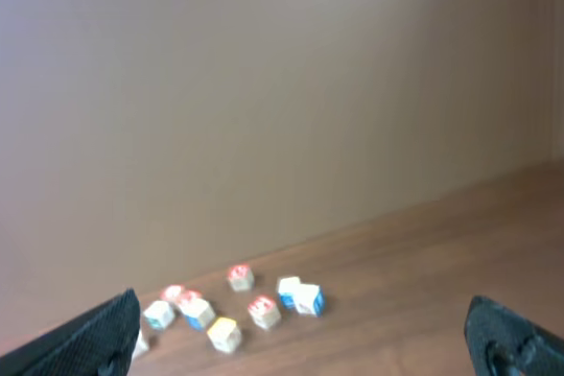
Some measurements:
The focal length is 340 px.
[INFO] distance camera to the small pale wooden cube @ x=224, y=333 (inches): 18.1
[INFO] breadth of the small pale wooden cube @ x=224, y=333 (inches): 1.8
